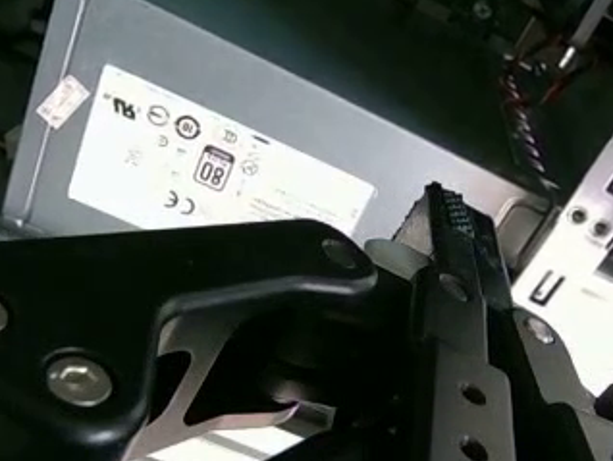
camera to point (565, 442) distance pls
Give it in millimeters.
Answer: approximately 93mm
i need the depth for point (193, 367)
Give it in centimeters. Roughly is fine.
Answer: approximately 10cm
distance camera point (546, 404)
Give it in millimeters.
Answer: approximately 101mm
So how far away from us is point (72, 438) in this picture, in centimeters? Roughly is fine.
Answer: approximately 7cm
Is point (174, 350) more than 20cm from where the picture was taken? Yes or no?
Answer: no
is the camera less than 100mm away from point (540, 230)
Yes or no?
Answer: no
